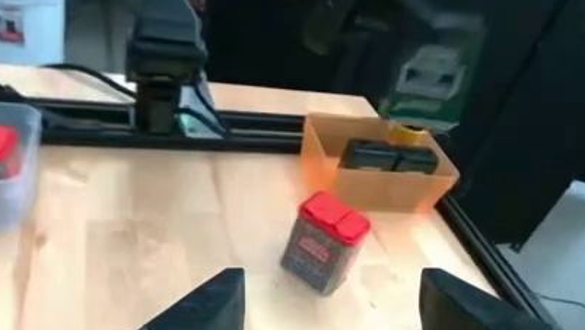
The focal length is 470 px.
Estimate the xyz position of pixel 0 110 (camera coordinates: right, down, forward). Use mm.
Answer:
(-295, -55, 478)

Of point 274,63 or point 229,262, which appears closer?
point 229,262

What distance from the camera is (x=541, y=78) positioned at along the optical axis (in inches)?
56.06

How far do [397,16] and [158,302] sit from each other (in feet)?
1.007

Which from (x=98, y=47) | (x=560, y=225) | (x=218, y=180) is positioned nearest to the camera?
(x=218, y=180)

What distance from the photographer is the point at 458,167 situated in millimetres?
1612

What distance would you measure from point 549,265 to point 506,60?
1087 millimetres

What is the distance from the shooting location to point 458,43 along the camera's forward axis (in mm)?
348

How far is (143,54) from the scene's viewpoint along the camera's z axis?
0.518m

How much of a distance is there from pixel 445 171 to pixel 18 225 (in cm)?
48.2

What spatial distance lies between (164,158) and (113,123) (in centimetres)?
8.6

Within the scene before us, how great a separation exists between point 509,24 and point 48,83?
1167 mm

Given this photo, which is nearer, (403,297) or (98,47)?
(403,297)

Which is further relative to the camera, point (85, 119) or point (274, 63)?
point (274, 63)

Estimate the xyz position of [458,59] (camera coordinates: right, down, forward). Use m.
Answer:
(0.121, -0.076, 0.353)

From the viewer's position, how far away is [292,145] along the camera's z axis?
2.160 feet

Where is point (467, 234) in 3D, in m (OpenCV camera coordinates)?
(0.220, 0.088, 0.593)

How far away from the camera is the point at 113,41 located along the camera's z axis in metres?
2.573

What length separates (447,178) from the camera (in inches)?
23.34

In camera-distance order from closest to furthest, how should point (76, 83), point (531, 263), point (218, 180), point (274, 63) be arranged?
point (218, 180) → point (76, 83) → point (274, 63) → point (531, 263)

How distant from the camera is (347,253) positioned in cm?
44.1

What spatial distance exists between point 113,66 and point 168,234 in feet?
6.904

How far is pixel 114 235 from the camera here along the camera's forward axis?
1.528 feet
